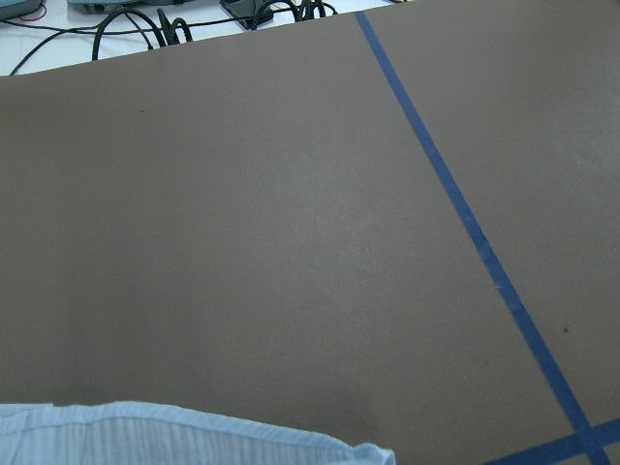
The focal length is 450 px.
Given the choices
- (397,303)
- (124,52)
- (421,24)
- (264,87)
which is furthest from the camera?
(124,52)

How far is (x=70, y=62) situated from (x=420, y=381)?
58.3 cm

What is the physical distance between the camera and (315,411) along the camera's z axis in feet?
0.816

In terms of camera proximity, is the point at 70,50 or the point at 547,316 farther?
the point at 70,50

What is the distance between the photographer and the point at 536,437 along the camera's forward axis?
0.239 meters

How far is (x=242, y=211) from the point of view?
1.056 ft

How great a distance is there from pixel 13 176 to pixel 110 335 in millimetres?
165

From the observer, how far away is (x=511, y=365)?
25.9 cm

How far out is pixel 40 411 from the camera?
9.91 inches

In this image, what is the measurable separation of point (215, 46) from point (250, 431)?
1.114 ft

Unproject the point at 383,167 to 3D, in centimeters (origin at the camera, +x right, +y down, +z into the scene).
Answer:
(5.5, -4.9, 34.1)

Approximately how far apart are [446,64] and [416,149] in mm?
107

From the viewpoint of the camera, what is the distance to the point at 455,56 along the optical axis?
40.6cm

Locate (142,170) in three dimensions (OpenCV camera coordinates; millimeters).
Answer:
(-129, -46, 344)

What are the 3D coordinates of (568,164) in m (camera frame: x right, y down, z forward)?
(0.194, -0.051, 0.338)

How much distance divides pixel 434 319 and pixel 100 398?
202 millimetres

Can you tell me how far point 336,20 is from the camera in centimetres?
43.8

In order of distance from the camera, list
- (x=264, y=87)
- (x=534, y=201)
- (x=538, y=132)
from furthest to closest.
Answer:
(x=264, y=87) > (x=538, y=132) > (x=534, y=201)

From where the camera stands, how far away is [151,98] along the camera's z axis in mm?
387

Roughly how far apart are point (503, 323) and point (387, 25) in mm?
303

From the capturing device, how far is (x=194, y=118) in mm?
373

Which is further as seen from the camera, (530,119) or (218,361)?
(530,119)

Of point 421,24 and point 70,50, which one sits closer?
point 421,24
